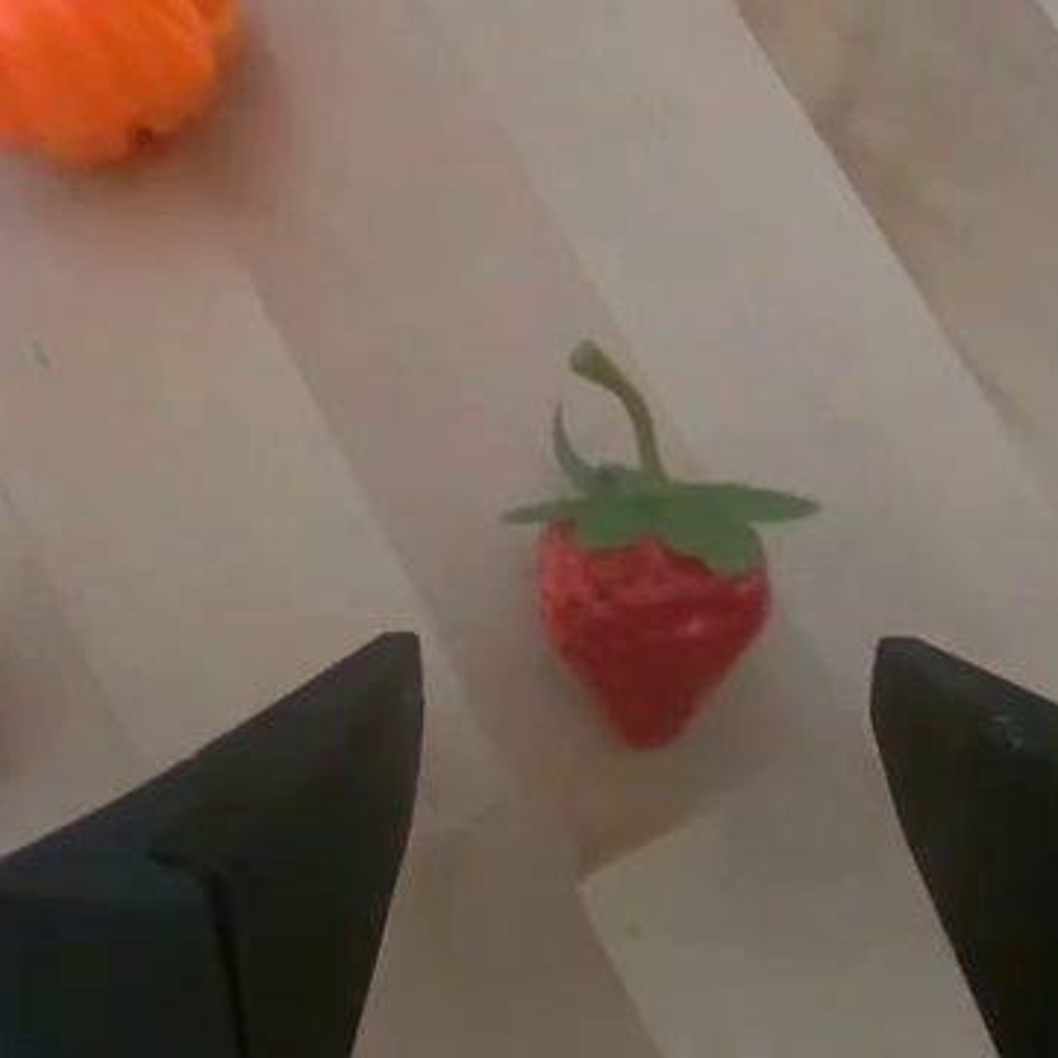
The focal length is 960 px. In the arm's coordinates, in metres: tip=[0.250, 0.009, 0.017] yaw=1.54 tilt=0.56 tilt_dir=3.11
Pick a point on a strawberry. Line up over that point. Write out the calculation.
Strawberry: pixel (653, 601)
Where the gripper would land: (657, 689)
Gap right in the image ≈ -0.001 m
Gap up in the image ≈ 0.011 m
Image right, in the arm's axes = (cos(yaw), sin(yaw)) = (cos(1.54), sin(1.54)) = (0.031, 1.000)
Image up, in the arm's axes = (-sin(yaw), cos(yaw)) = (-1.000, 0.031)
Move = gap right * image right + gap up * image up = -0.001 * (0.031, 1.000) + 0.011 * (-1.000, 0.031) = (-0.011, -0.001) m
Goal = tip + move = (0.250, 0.009) + (-0.011, -0.001) = (0.239, 0.008) m
Length of the move = sqrt((-0.011)^2 + (-0.001)^2) = 0.011 m
Lined up before moving (within 0.02 m)? 0.011 < 0.02, so yes
